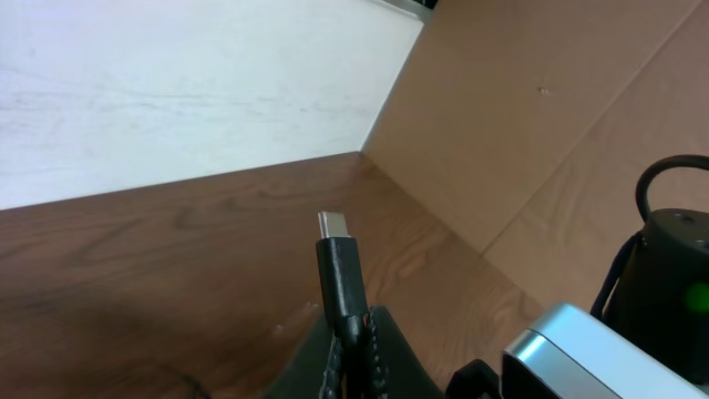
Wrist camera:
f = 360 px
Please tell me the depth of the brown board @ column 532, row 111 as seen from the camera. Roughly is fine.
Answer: Seen from the camera, the brown board @ column 532, row 111 lies at a depth of 708 millimeters.
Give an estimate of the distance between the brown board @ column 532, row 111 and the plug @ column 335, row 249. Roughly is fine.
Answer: The distance separating the brown board @ column 532, row 111 and the plug @ column 335, row 249 is roughly 742 millimeters.
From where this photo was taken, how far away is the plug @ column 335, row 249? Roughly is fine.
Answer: The plug @ column 335, row 249 lies at roughly 81 millimeters from the camera.
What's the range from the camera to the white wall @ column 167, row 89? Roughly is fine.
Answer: Seen from the camera, the white wall @ column 167, row 89 lies at a depth of 481 millimeters.
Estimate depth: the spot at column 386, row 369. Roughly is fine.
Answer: From the viewpoint of this photo, the spot at column 386, row 369 is 63 millimeters away.
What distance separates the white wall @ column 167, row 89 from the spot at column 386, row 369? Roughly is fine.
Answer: In the real scene, the white wall @ column 167, row 89 and the spot at column 386, row 369 are separated by 524 millimeters, point to point.
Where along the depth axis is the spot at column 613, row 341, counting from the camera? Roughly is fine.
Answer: The depth of the spot at column 613, row 341 is 90 millimeters.
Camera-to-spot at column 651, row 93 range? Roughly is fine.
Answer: The camera sees the spot at column 651, row 93 at a depth of 591 millimeters.
